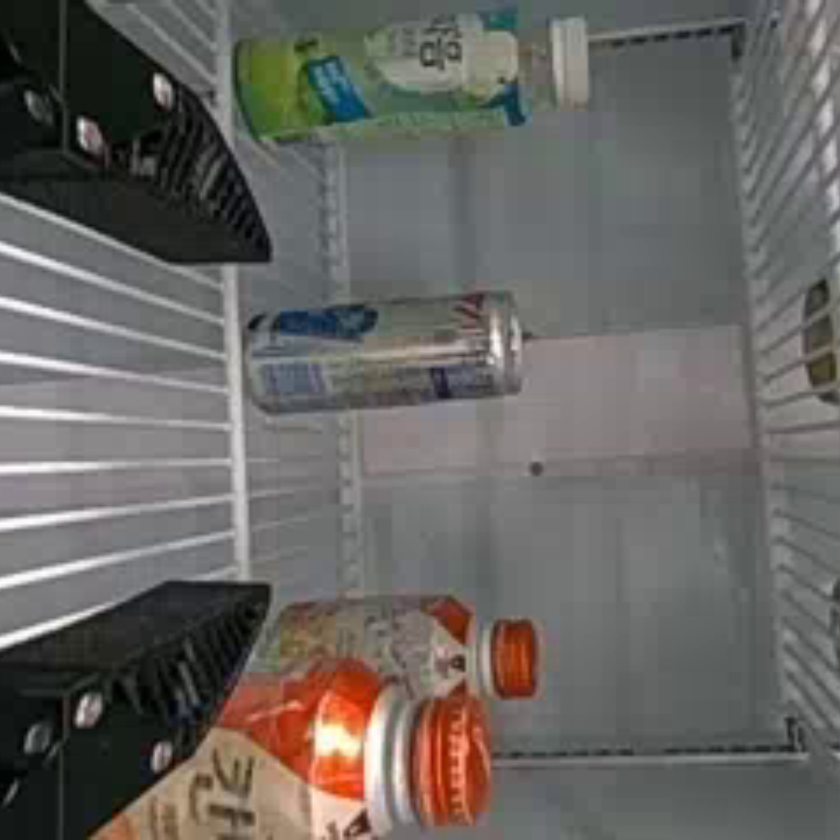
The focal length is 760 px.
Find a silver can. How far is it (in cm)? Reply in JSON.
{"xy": [421, 351], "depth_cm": 35.8}
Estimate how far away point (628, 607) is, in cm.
51.0
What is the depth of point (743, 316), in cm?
50.4
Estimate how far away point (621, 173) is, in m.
0.522
